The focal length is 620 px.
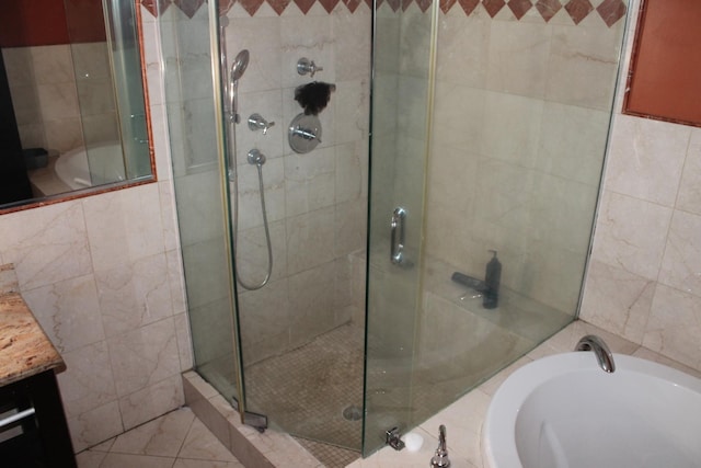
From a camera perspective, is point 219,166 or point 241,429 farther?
point 241,429

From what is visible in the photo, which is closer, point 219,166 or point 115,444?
point 219,166

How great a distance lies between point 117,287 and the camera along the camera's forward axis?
2.14 m

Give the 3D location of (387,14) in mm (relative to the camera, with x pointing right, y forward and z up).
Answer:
(90, 1526, 539)

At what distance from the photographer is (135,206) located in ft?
6.88

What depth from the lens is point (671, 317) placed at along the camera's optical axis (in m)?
2.10

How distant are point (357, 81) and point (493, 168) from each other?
76cm

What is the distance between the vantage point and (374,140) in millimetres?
1475

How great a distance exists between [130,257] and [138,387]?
530 mm

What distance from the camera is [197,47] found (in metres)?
1.82

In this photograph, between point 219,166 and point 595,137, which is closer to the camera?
point 219,166

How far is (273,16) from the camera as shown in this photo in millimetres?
2215

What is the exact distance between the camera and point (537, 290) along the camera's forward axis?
228 centimetres

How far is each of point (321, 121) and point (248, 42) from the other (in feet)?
1.47

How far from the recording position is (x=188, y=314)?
237cm

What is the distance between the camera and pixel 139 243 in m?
2.15

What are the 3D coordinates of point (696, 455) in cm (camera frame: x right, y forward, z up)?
(100, 180, -64)

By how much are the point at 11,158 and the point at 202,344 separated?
0.95 meters

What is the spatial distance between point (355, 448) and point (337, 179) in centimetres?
111

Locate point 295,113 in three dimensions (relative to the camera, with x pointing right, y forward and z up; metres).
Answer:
(-0.21, 2.38, 0.46)

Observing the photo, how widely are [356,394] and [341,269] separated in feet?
1.96
